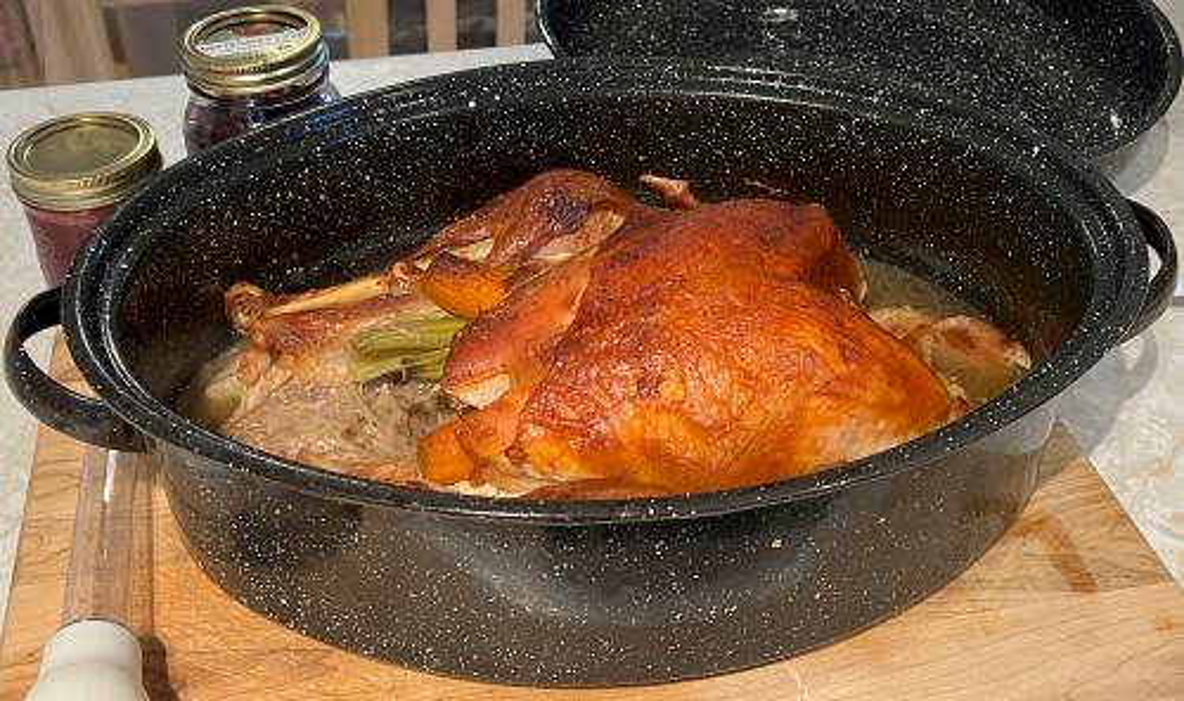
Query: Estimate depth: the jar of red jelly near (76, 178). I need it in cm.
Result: 107.5 centimeters
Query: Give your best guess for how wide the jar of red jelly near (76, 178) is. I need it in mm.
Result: 77 millimeters
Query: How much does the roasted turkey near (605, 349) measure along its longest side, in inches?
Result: 13.7 inches
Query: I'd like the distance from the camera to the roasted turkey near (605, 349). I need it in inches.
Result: 37.1 inches
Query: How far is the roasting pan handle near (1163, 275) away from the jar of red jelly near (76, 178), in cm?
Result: 51.2 centimeters
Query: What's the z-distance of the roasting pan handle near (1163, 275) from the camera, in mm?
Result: 944 millimeters
